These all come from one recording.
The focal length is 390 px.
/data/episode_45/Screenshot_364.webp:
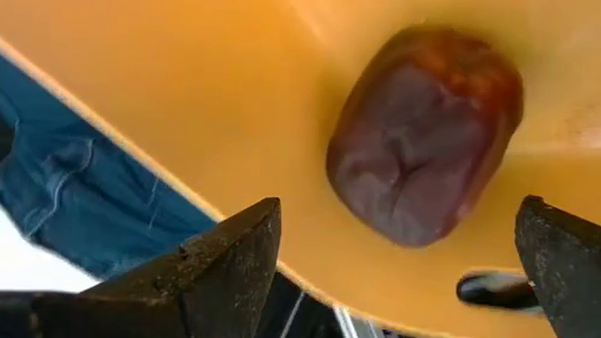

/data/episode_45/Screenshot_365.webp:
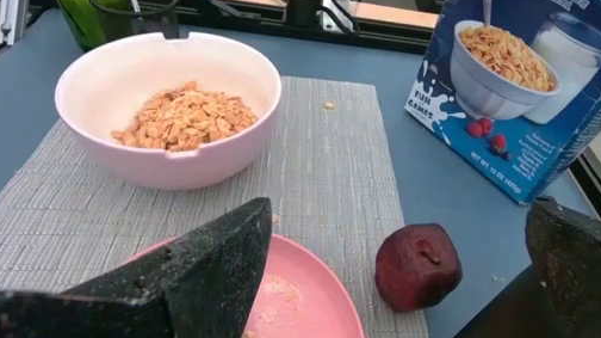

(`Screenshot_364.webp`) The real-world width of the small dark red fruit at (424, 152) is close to 0.059 m.
